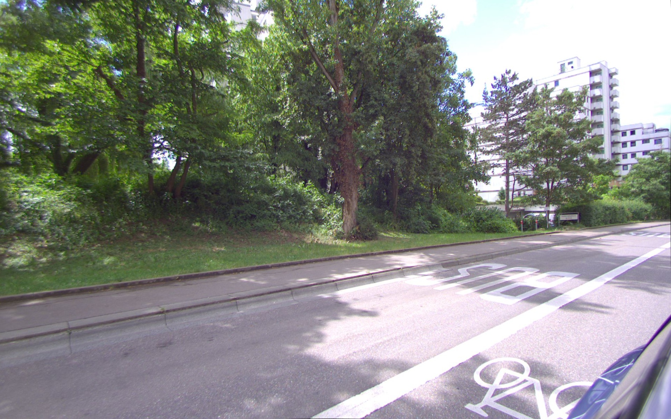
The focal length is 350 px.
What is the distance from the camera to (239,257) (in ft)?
27.8

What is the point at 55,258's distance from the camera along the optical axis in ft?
28.2

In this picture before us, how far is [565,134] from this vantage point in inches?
880

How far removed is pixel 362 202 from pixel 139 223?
42.4ft

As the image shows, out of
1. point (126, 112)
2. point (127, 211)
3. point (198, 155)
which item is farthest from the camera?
point (127, 211)

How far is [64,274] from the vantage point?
659 centimetres

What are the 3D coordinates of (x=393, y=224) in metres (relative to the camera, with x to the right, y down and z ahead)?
(3.36, 1.00, 18.58)

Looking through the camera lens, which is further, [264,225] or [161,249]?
[264,225]

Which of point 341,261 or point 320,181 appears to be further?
point 320,181

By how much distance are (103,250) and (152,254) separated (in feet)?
4.83

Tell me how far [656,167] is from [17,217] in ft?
171

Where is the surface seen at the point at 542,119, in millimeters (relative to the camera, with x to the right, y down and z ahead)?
(14312, -5558, 23415)

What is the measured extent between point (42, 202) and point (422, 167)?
16197 millimetres

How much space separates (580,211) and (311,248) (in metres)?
24.3

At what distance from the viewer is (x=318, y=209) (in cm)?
1591

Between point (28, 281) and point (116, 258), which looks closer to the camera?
point (28, 281)

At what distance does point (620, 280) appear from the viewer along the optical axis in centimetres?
710

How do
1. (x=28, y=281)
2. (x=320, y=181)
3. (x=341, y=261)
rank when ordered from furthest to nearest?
(x=320, y=181) > (x=341, y=261) > (x=28, y=281)

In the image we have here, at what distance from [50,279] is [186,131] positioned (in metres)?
5.87

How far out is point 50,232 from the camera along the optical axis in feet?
32.2

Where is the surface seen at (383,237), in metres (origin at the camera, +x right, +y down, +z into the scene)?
(2.13, 1.27, 14.16)

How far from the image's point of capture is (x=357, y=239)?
1314 cm

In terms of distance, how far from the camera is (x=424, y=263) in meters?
8.27
